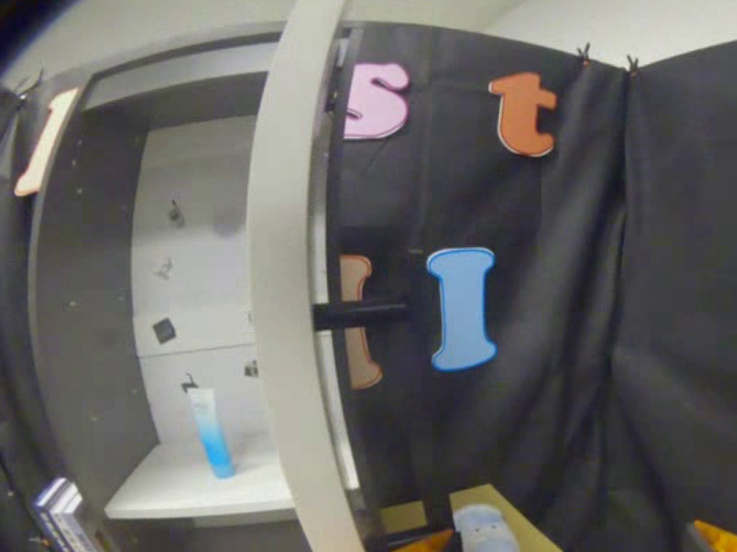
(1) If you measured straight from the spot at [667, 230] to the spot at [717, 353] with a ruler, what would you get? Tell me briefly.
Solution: Close to 397 mm.
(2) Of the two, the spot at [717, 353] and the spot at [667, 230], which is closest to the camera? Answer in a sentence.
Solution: The closer one is the spot at [717, 353].
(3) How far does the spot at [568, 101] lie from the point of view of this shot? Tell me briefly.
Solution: About 1113 mm.
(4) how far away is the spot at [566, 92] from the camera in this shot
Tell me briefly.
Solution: Depth: 1114 mm.
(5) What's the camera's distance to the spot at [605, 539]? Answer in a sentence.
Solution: I'd estimate 1076 mm.
